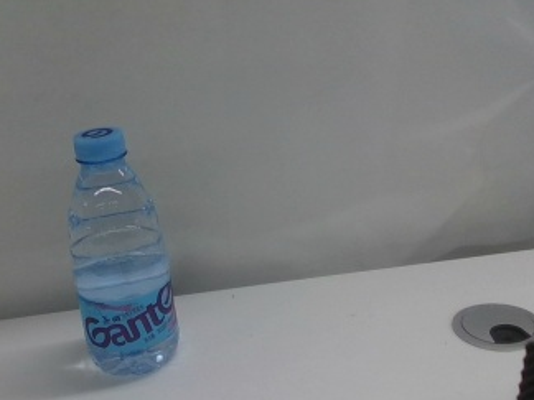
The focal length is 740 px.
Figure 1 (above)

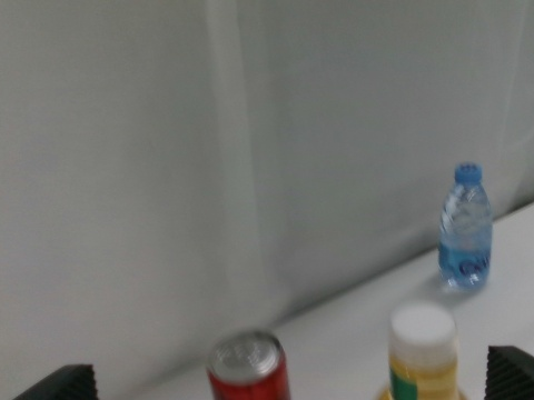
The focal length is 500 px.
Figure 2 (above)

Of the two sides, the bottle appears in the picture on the right.
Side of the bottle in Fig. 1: left.
